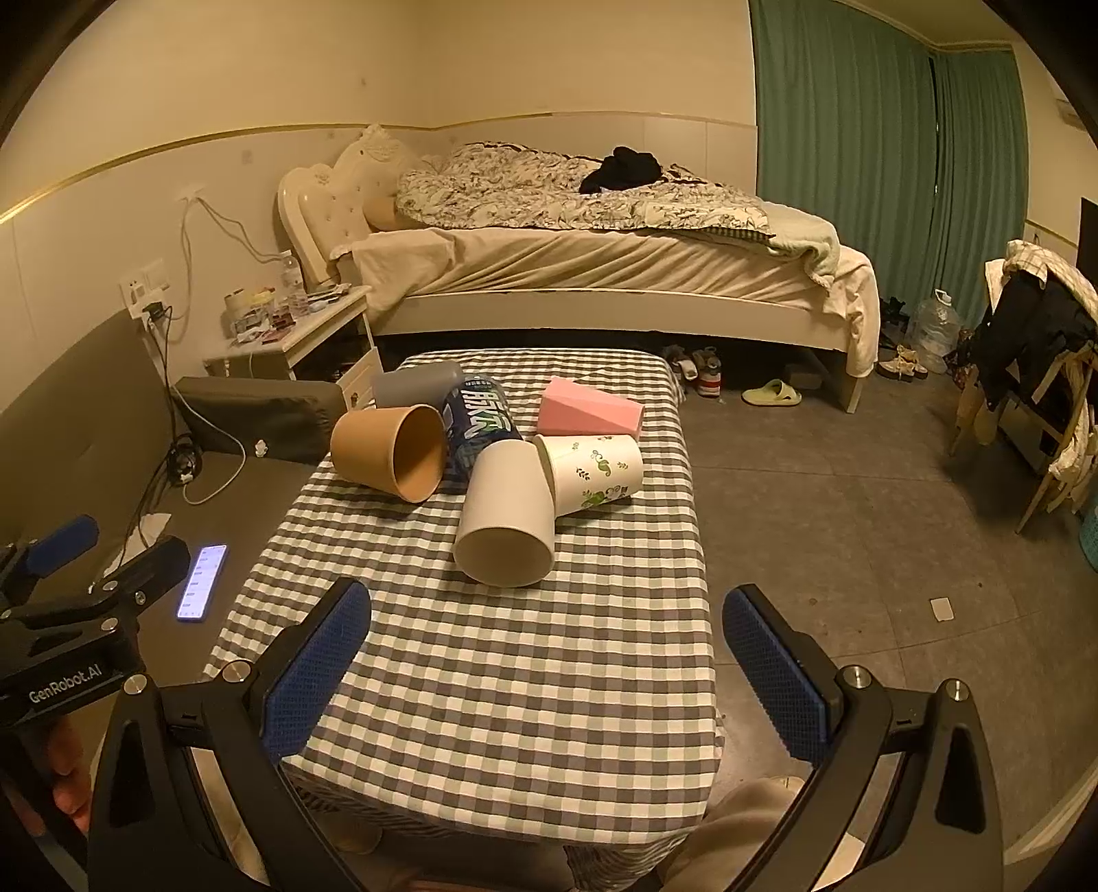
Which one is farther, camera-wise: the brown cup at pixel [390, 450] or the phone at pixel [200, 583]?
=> The phone, by depth.
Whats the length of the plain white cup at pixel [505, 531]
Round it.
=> It measures roughly 11 centimetres.
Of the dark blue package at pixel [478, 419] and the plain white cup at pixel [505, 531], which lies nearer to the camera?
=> The plain white cup is nearer.
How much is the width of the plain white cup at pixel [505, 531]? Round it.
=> Probably around 6 centimetres.
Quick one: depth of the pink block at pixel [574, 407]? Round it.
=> The camera is 40 centimetres from the pink block at pixel [574, 407].
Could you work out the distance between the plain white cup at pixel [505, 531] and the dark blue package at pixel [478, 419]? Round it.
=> 13 centimetres or so.
